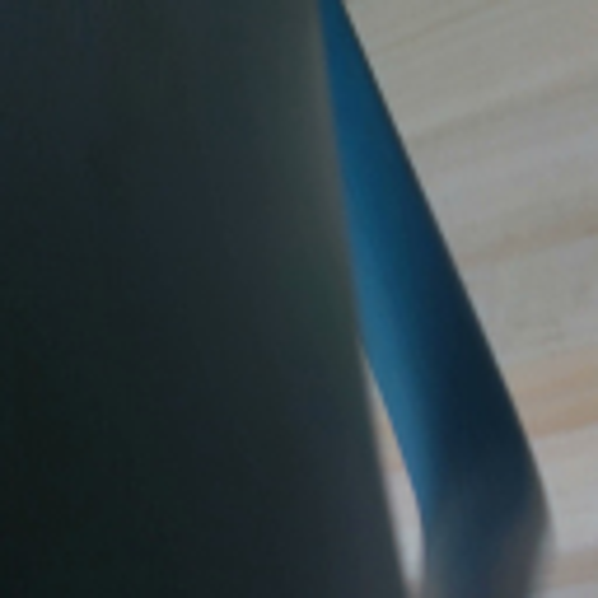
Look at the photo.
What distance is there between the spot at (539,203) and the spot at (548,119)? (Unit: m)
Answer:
0.019 m
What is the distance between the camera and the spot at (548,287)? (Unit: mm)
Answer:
163 mm
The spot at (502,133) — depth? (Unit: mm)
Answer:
135 mm
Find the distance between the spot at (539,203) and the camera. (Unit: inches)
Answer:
5.8 in
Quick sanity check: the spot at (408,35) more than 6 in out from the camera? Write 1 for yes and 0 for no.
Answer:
0
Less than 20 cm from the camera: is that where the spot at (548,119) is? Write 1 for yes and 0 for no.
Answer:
1
